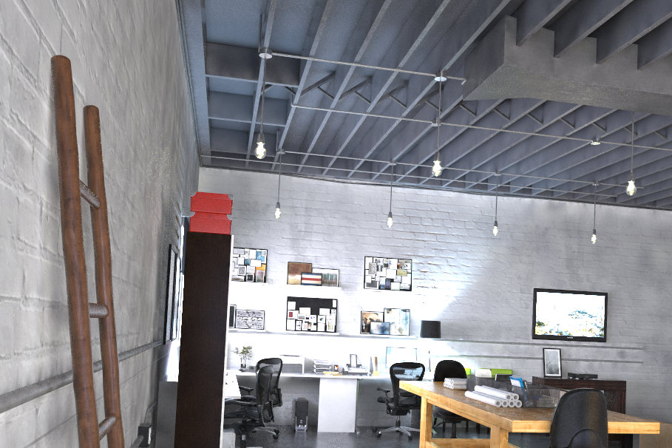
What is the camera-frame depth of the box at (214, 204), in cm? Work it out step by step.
Opposite edges: (191, 200), (232, 203)
Physical size parallel to the image plane ≈ 27.1 cm
Size in pixels = √((232 - 191)² + (203 - 200)²) = 41 px
Focal length ≈ 660 px
Depth = focal length · physical size / size in pixels = 660 · 27.1 / 41 = 436.2 cm
